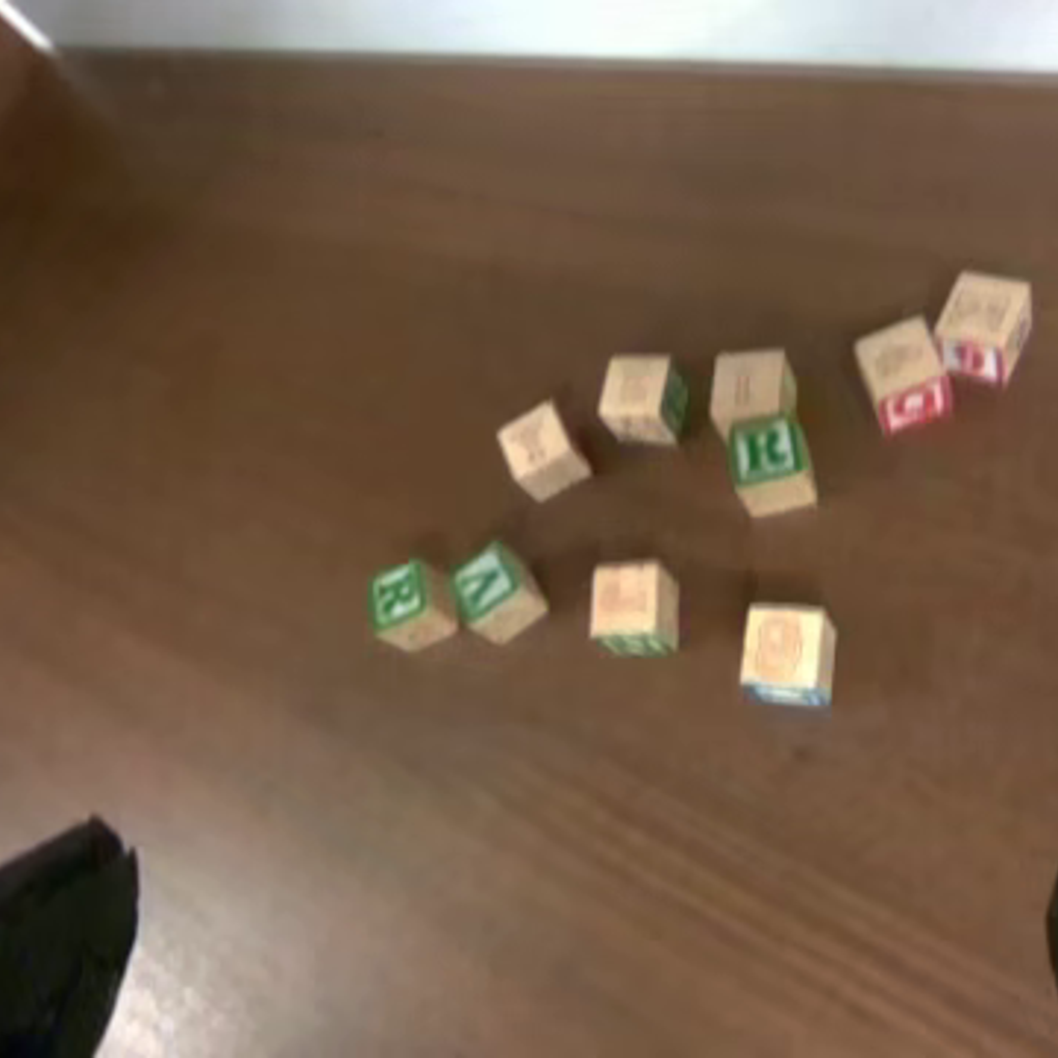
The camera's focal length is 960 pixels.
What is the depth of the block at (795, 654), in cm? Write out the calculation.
True span ≈ 3.3 cm
Edges: (746, 652), (834, 657)
Span in pixels = √((834 − 746)² + (657 − 652)²) = 88 px
Distance = focal length × true span ÷ span in pixels = 960 × 3.3 ÷ 88 = 36.0 cm
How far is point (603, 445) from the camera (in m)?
0.473
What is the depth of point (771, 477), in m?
0.398
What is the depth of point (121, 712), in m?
0.529
